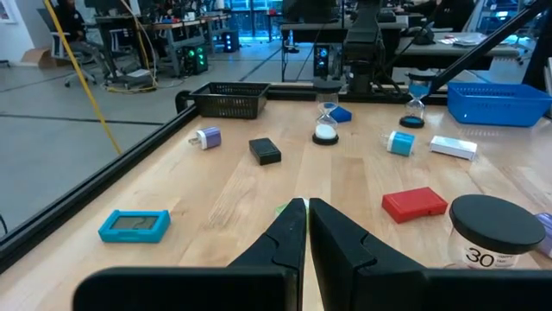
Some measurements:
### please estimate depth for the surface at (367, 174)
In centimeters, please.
The surface at (367, 174) sits about 39.2 centimeters away.

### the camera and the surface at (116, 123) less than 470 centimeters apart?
Yes

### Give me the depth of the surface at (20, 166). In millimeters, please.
2037 millimeters from the camera.

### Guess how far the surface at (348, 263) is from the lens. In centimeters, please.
Looks like 6.3 centimeters.

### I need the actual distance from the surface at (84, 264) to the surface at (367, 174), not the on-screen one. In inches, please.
Estimated: 13.6 inches.

